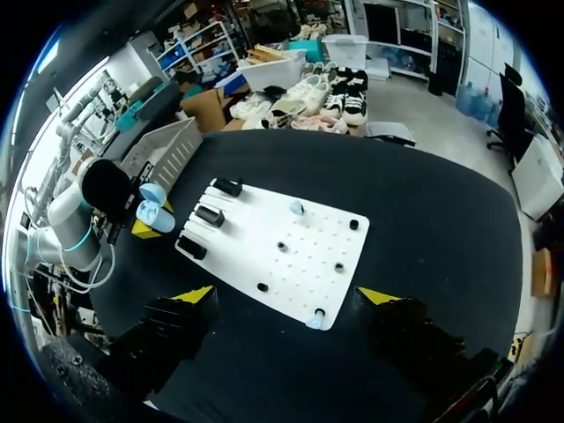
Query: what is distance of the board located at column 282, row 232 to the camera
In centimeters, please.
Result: Approximately 26.5 centimeters.
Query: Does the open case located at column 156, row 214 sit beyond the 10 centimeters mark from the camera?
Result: Yes.
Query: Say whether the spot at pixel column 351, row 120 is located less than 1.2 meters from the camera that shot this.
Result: Yes.
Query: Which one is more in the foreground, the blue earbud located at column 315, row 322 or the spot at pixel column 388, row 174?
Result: The blue earbud located at column 315, row 322.
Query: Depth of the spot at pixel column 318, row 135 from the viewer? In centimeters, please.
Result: Approximately 35.2 centimeters.
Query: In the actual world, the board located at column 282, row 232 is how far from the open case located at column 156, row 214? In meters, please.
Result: Approximately 0.168 meters.
